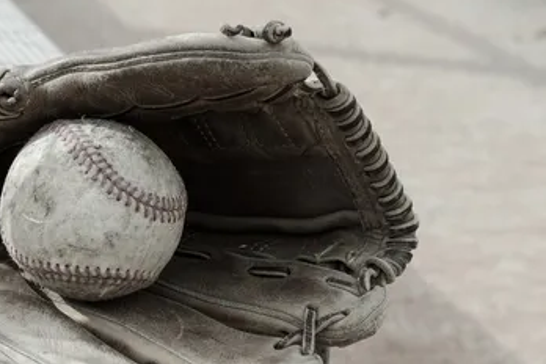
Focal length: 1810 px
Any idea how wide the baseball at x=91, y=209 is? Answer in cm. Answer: 7.2
